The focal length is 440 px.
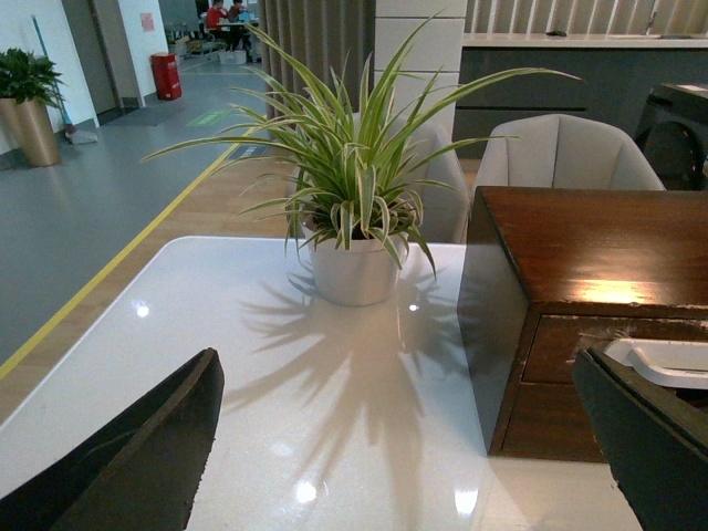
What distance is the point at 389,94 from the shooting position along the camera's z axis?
0.627 m

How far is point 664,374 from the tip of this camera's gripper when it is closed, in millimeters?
341

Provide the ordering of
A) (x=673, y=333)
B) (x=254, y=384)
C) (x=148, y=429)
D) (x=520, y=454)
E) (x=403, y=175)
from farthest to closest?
(x=403, y=175) > (x=254, y=384) > (x=520, y=454) > (x=673, y=333) > (x=148, y=429)

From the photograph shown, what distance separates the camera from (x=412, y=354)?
0.608 metres

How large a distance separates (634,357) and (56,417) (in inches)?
24.11

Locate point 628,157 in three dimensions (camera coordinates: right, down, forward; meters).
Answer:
(0.667, -0.275, 1.055)

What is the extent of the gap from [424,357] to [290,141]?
346mm

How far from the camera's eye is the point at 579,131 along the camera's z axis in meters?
1.118

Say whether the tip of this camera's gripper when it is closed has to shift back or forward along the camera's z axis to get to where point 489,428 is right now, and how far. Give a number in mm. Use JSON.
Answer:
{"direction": "forward", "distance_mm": 358}

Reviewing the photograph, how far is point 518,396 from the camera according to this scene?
0.408 metres

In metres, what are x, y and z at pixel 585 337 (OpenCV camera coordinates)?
(0.195, 0.055, 0.366)

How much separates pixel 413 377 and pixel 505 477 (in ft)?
0.532

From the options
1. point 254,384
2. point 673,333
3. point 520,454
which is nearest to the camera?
point 673,333

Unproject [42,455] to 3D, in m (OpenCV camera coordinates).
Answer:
(-0.336, 0.199, 0.474)

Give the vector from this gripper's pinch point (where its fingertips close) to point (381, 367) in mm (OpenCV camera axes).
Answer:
(27, 110, 485)

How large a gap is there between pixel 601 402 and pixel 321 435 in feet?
1.451

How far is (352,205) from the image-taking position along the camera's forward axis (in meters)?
0.556

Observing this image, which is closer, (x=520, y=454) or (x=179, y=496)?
(x=179, y=496)

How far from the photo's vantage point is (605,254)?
1.360 ft

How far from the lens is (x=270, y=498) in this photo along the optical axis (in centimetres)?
43.2

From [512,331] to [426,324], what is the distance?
10.90 inches

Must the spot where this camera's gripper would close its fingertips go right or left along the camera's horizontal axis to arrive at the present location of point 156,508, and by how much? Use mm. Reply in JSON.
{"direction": "left", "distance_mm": 43}

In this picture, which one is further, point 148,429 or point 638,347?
point 638,347

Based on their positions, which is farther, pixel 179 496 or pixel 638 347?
pixel 638 347

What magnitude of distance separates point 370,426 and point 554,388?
0.682 ft

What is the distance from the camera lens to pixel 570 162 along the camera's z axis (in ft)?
3.710

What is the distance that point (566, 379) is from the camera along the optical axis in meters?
0.395
